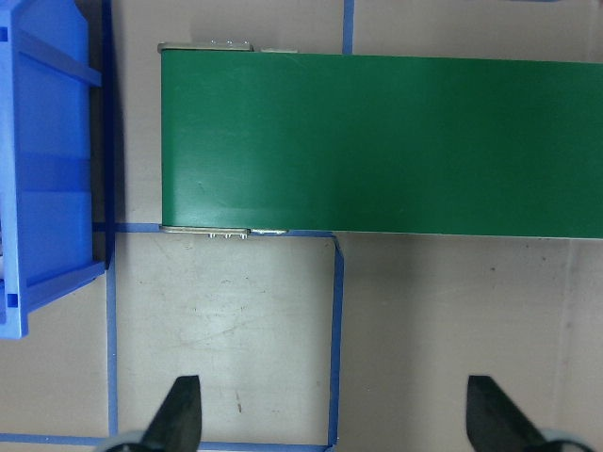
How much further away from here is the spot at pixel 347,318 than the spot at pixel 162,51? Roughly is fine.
About 9 centimetres.
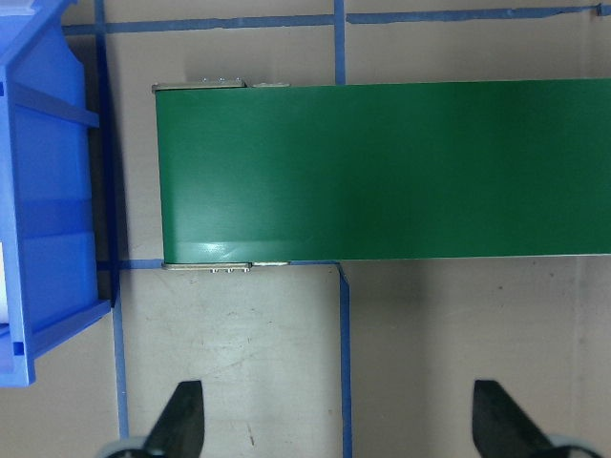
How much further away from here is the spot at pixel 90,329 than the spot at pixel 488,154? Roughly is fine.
About 9 centimetres.
